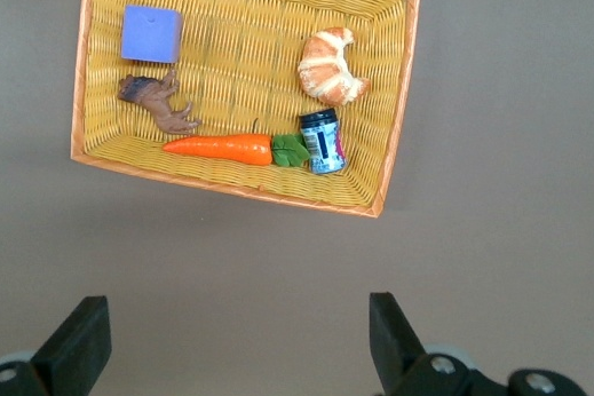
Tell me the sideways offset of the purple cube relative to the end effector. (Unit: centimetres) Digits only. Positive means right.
-12.4

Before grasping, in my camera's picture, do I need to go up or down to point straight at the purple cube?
up

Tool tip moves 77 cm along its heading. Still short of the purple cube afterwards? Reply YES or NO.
NO

